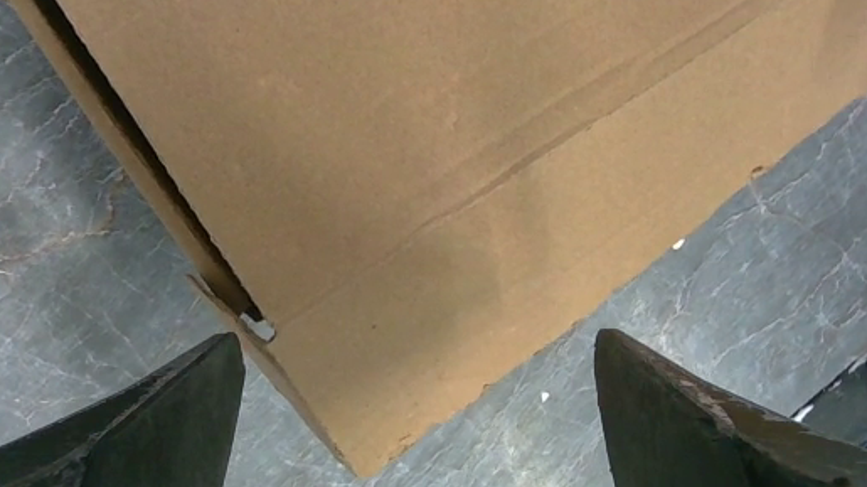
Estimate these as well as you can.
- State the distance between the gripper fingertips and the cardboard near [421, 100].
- 5.4 centimeters
